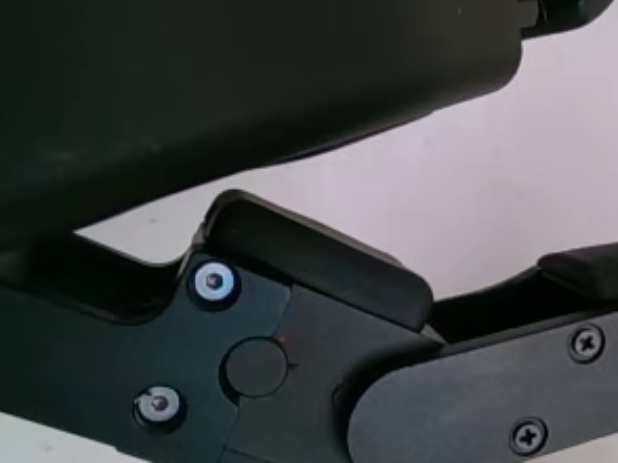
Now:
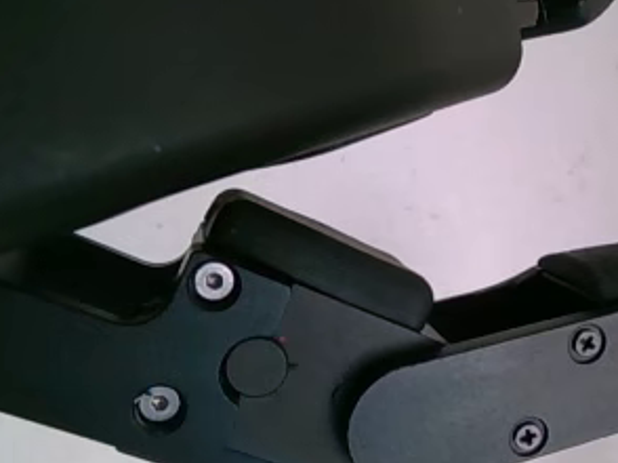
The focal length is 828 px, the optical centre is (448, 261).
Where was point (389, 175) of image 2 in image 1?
[474, 157]
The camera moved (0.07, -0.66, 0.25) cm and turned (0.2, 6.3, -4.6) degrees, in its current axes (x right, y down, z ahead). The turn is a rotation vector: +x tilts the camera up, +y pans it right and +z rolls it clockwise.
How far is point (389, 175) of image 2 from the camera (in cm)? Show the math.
In image 1: (474, 157)
Lens distortion: small
Without the rotation = (474, 157) rotated by (-0.2, -6.3, 4.6) degrees = (391, 158)
Parallax in y = 158 − 175 = -17 px
Pixels from centre = 158 − 261 = -103 px
Depth = (focal length × move down − pixels from centre × move ahead) / parallax = (828 × (-0.66) − (-103) × 0.25) / (-17) = (-546.48 − (-25.75)) / (-17) = -520.73 / (-17) = 30.6 cm
